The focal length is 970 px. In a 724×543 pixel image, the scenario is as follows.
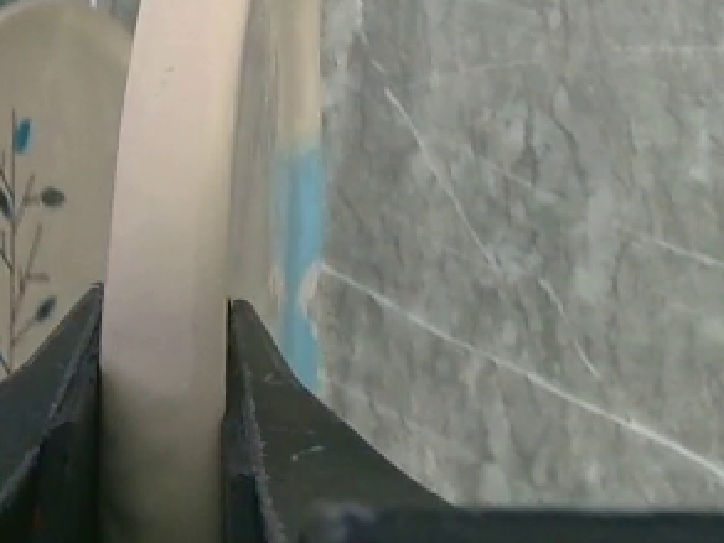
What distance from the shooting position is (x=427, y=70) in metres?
0.44

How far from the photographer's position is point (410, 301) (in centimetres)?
42.5

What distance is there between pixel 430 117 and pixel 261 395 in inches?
13.67

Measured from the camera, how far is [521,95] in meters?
0.44

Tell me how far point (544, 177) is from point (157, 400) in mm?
345

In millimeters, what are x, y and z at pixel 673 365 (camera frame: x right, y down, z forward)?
(125, 38, 423)

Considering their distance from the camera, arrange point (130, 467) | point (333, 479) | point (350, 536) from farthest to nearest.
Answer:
1. point (130, 467)
2. point (333, 479)
3. point (350, 536)

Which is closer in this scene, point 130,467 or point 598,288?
point 130,467

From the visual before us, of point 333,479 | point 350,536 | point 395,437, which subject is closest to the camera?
point 350,536

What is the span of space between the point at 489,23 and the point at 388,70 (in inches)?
1.99

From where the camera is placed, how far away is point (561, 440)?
0.42 meters

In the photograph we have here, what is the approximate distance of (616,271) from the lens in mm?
428

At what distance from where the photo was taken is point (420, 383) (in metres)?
0.42

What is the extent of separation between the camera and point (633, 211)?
43.2cm

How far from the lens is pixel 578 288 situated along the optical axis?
0.43 metres

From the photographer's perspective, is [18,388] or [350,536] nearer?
[350,536]

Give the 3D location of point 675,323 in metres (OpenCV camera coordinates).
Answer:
(0.127, 0.021, 0.425)

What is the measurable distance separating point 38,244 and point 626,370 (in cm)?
25.3

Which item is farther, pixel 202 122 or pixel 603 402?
pixel 603 402

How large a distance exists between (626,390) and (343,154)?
0.15 metres

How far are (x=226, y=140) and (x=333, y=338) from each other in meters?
0.31

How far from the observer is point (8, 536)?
0.202ft

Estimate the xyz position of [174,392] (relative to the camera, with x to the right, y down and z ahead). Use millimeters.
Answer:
(-21, 14, 109)
